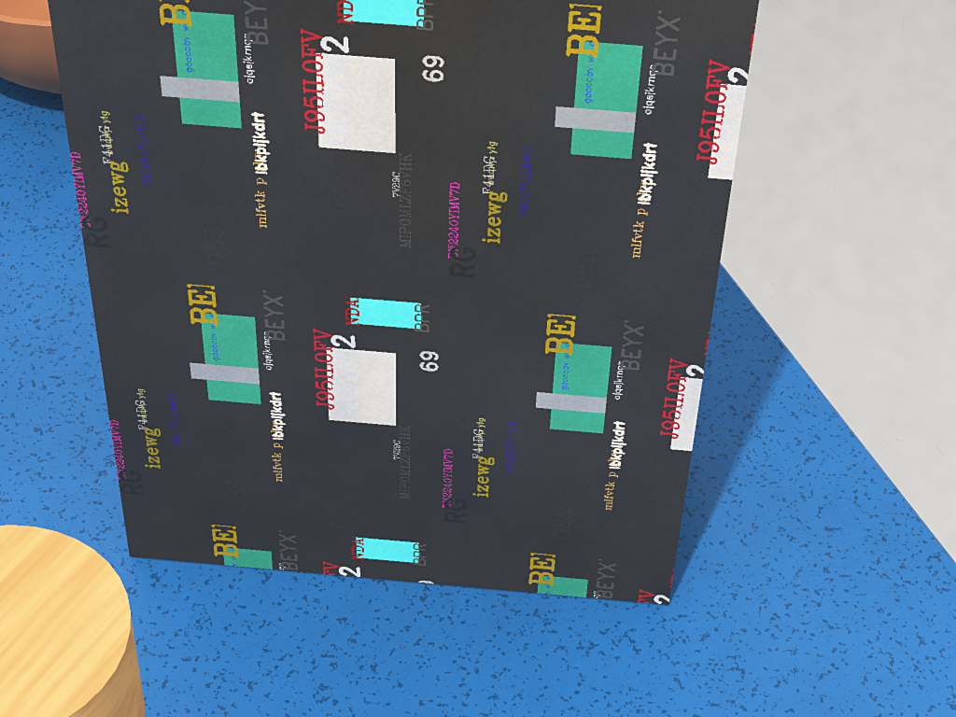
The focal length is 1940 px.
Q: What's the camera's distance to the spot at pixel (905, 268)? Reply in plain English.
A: 193.0 cm or so.
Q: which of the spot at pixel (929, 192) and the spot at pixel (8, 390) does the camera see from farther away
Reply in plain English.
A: I think the spot at pixel (929, 192).
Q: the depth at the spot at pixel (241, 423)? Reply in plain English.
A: Looks like 47.6 cm.
